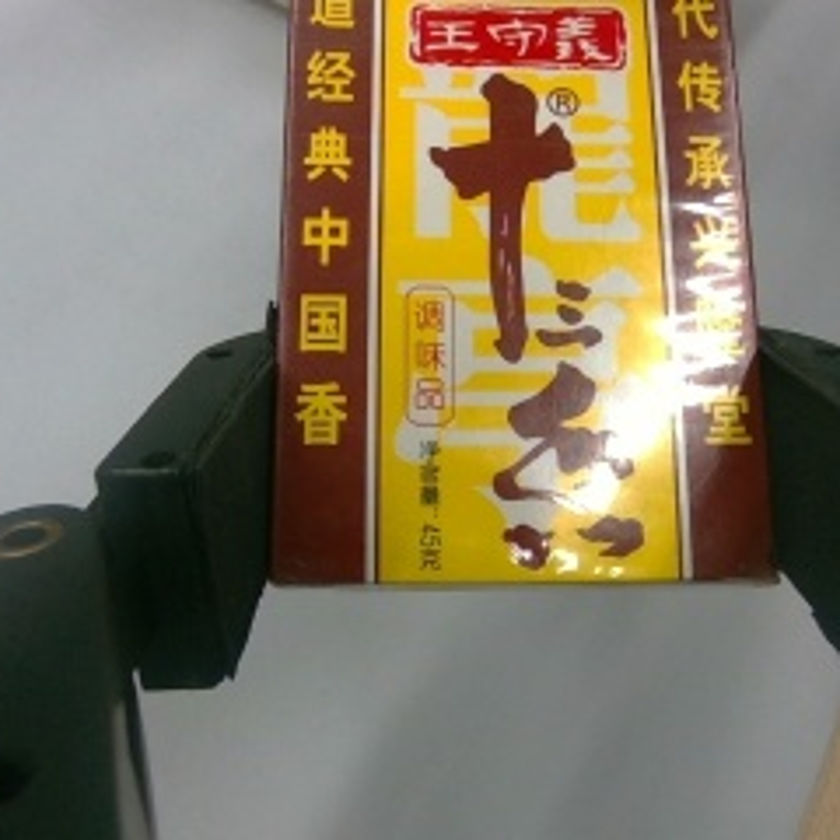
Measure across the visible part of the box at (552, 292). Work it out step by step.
True size ≈ 5.3 cm
Endpoints: (281, 292), (750, 292)
Size in the image = 750 - 281 = 469 px
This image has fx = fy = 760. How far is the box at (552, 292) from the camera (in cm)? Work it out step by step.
Depth = focal length * true size / size in the image = 760 * 5.3 / 469 = 8.6 cm
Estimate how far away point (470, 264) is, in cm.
8.5
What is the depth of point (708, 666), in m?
0.174
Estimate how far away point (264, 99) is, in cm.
25.4
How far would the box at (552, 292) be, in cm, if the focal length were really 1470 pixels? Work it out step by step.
Depth = focal length * true size / size in the image = 1470 * 5.3 / 469 = 16.6 cm
